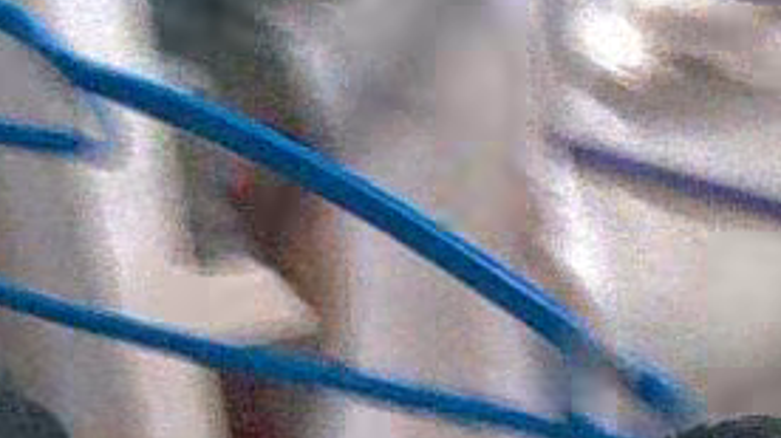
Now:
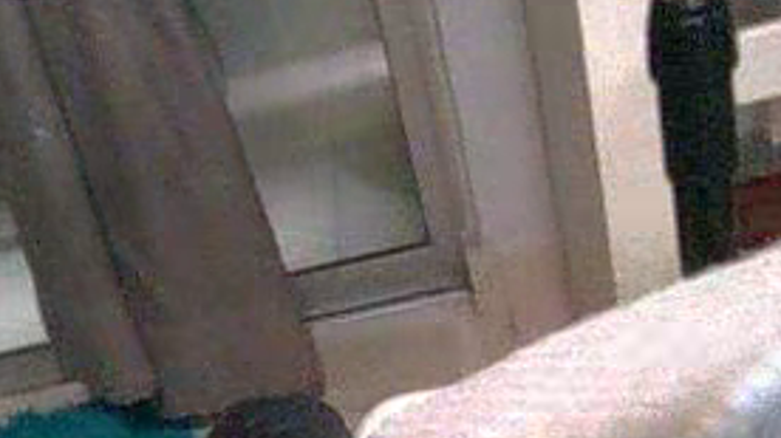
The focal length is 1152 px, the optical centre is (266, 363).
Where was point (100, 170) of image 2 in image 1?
out of view
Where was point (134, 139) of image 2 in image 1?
out of view
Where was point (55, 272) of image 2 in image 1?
out of view
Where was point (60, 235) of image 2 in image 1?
out of view
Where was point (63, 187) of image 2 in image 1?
out of view
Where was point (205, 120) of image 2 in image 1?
out of view
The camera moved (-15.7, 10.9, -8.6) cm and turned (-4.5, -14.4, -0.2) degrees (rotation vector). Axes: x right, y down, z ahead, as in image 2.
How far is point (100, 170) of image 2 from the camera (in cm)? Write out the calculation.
In image 1: out of view, so can't triangulate
Estimated depth ≈ 120.3 cm
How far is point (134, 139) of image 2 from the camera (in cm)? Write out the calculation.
In image 1: out of view, so can't triangulate
Estimated depth ≈ 116.6 cm
